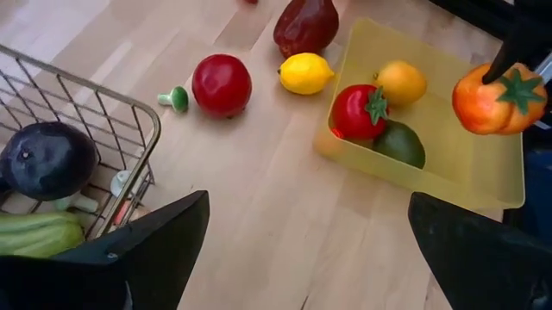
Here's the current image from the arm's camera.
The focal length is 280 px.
For an observer way out past the lemon and the dark purple eggplant, facing the camera, which would be the foreground object, the dark purple eggplant or the lemon? Return JSON.
=> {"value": "the lemon"}
Would cropping away the right half of this picture keep the dark purple eggplant in view? Return JSON.
=> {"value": "yes"}
Which side of the orange-yellow fruit near (x=401, y=82) would I tap, right or left as seen in the image, to move it closer to the red apple? Return JSON.
=> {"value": "right"}
Looking at a see-through print of this image from the printed side, is the lemon to the left or right of the dark purple eggplant? Return JSON.
=> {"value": "right"}
For a time-of-flight sensor at the lens, would the orange-yellow fruit near (x=401, y=82) or the dark purple eggplant return its echo later? Answer the orange-yellow fruit near (x=401, y=82) or the dark purple eggplant. Return JSON.
=> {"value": "the orange-yellow fruit"}
If the robot must leave behind whichever item appears nearer the top of the photo, which of the lemon or the dark purple eggplant does it take? Return JSON.
=> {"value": "the dark purple eggplant"}
